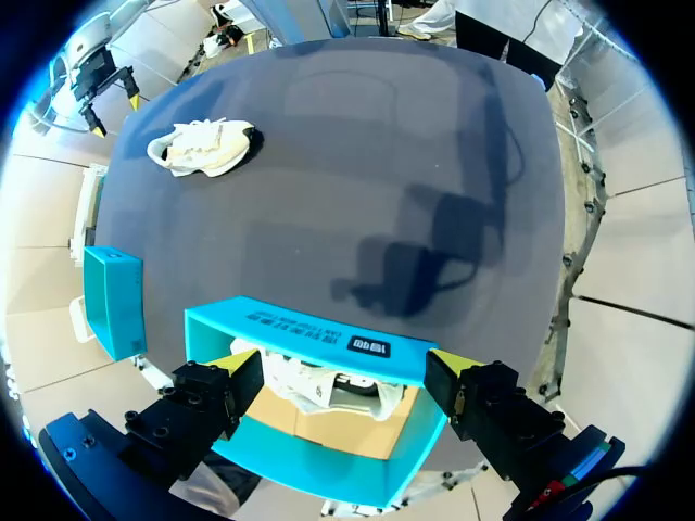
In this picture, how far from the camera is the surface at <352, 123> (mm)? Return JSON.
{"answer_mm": 357}

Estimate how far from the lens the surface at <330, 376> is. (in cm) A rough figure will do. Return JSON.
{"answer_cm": 27}

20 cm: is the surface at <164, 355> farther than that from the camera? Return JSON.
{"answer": true}

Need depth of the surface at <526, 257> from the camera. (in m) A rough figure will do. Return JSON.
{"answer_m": 0.31}

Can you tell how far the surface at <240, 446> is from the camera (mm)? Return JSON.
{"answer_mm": 313}

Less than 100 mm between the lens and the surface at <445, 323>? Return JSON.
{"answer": false}

